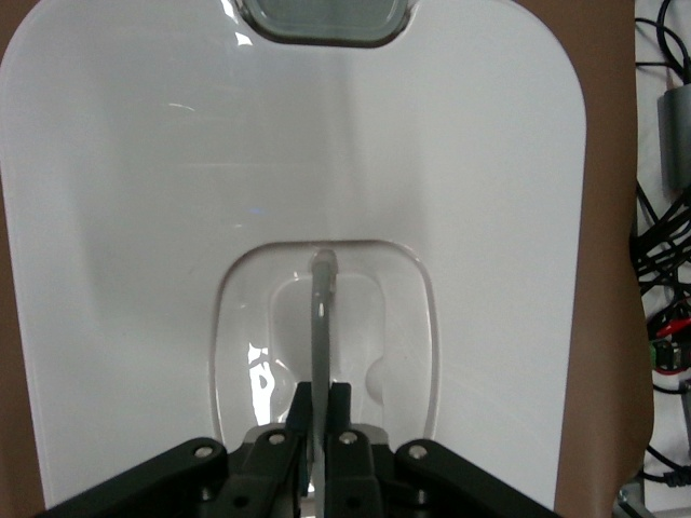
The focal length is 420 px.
[request] what is distance of the point at (456, 424) to the camera
No need to be exact.
[reply] around 186 mm
[request] what is distance of the point at (104, 334) to the camera
No need to be exact.
[reply] around 161 mm
[request] what is distance of the point at (357, 234) to the camera
No need to be exact.
[reply] around 169 mm
[request] what is distance of the point at (520, 209) to the camera
No need to be exact.
[reply] around 173 mm
[request] what is distance of the point at (439, 199) to the camera
No need to be exact.
[reply] around 170 mm
[request] what is distance of the point at (503, 127) to the camera
No need to be exact.
[reply] around 167 mm
[request] Tell me the distance between the camera and the point at (82, 140). No need to be exact.
[reply] around 150 mm
[request] What's the spatial distance between the point at (503, 127) and the point at (456, 424)? No need to be exact.
[reply] around 128 mm
